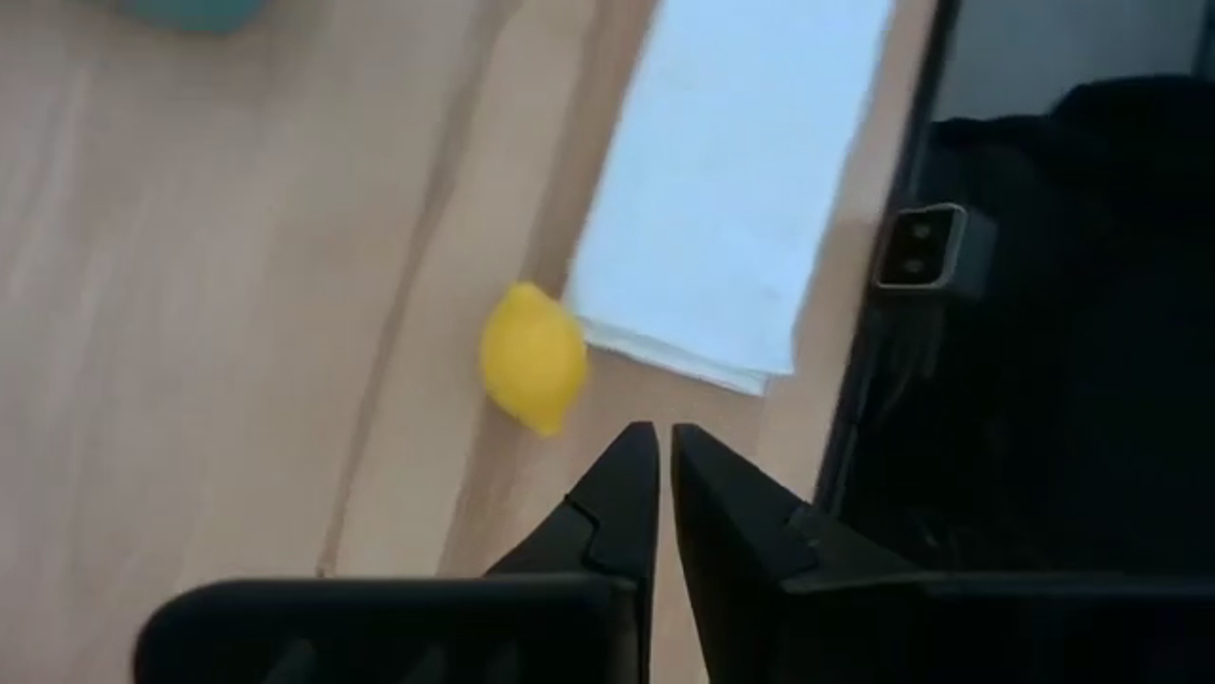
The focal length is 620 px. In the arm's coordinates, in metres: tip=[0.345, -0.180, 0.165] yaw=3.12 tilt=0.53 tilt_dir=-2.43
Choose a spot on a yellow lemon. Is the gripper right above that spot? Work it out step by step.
Yellow lemon: at (534, 348)
Going straight down, the gripper lands at: (496, 395)
Gap right in the picture ≈ 0.013 m
Gap up in the picture ≈ 0.018 m
Picture right, in the arm's axes = (cos(yaw), sin(yaw)) = (cos(3.12), sin(3.12)) = (-1.000, 0.022)
Picture up, in the arm's axes = (-sin(yaw), cos(yaw)) = (-0.022, -1.000)
Move = gap right * picture right + gap up * picture up = 0.013 * (-1.000, 0.022) + 0.018 * (-0.022, -1.000) = (-0.013, -0.018) m
Target = tip + move = (0.345, -0.180) + (-0.013, -0.018) = (0.332, -0.198) m
Length of the move = sqrt((-0.013)^2 + (-0.018)^2) = 0.022 m
Lined up (within 0.02 m)? 0.022 >= 0.02, so no
